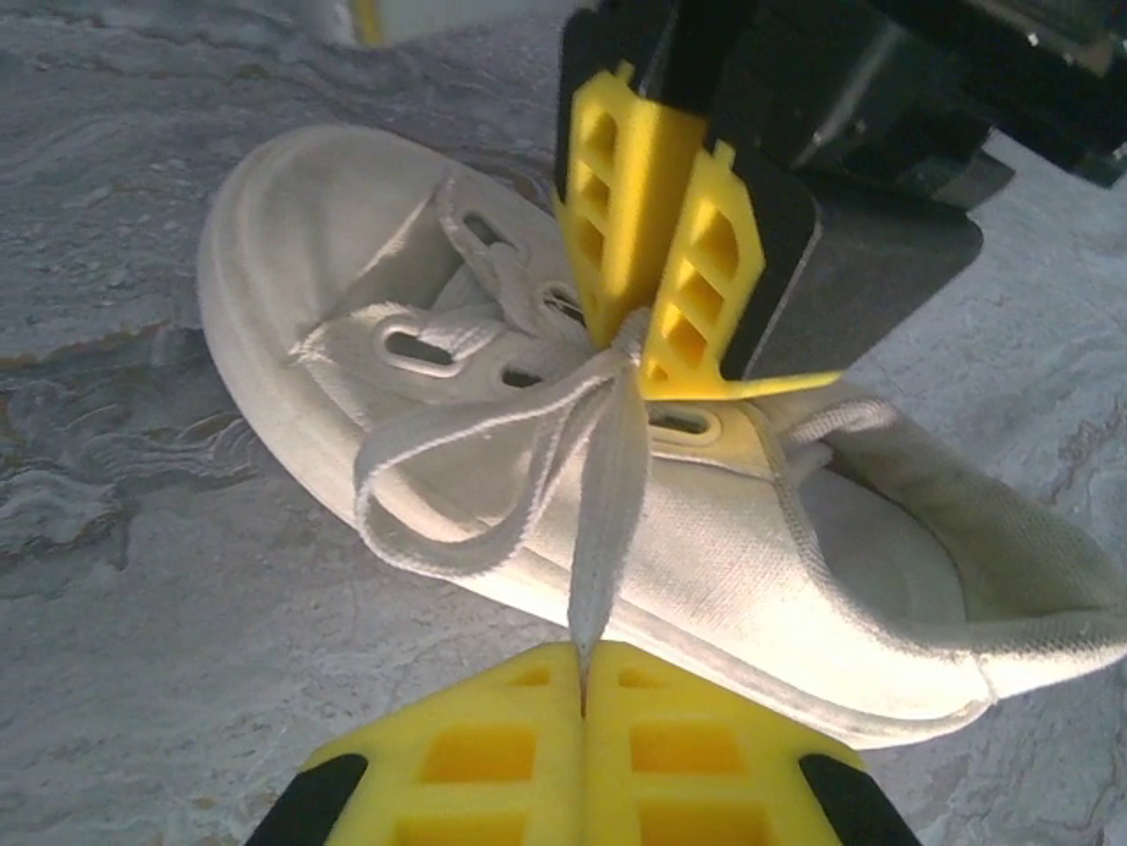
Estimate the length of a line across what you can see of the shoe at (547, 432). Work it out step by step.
Actual span ≈ 21.9 cm
Opposite edges: (202, 238), (1011, 694)
Span in pixels = √((1011 − 202)² + (694 − 238)²) = 929 px
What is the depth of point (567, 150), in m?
0.141
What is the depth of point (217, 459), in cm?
19.4
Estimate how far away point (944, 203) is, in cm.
12.0
